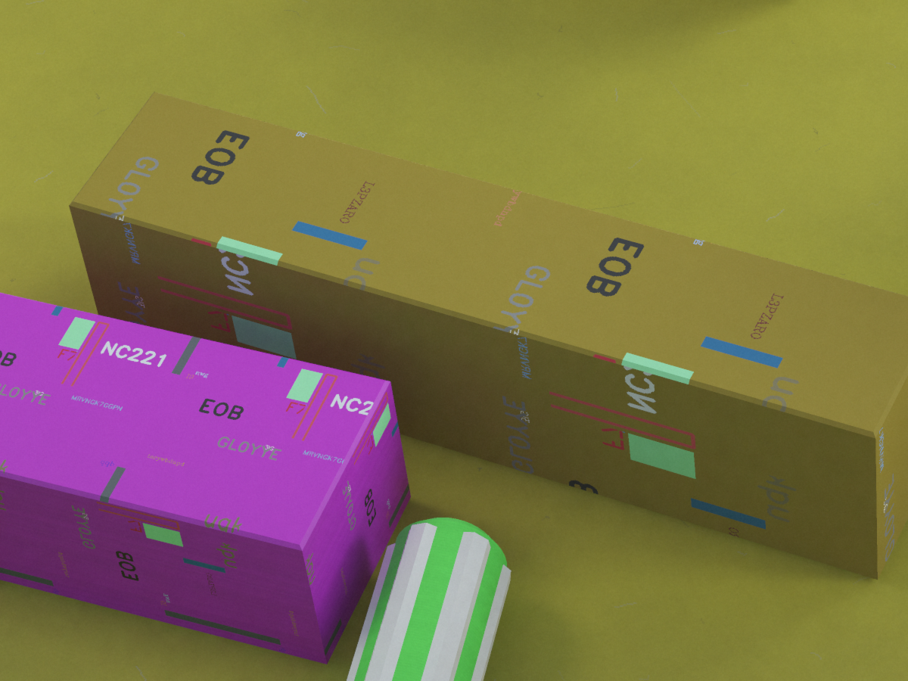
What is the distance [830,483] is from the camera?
2.218ft

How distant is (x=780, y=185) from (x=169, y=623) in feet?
0.60

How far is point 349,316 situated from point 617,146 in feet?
0.35

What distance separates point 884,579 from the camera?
693mm

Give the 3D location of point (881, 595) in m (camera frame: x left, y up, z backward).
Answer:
(-0.090, -0.053, -0.691)

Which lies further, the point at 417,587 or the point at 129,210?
the point at 129,210

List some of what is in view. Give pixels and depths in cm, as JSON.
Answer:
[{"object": "box", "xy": [521, 325], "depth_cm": 68.8}]

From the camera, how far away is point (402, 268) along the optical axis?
0.70 m

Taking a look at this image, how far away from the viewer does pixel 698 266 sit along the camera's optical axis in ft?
2.28

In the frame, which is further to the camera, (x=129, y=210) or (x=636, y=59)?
(x=636, y=59)

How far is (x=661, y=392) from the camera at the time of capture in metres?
0.68

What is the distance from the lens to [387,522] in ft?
2.33

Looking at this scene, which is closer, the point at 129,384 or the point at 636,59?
the point at 129,384

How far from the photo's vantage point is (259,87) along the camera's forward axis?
0.82 m

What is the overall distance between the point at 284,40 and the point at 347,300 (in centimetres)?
13.9

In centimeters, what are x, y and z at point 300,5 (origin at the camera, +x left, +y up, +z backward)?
(3.9, 8.5, -83.5)

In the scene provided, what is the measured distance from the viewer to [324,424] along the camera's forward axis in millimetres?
686

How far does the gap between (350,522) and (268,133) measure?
0.10 meters
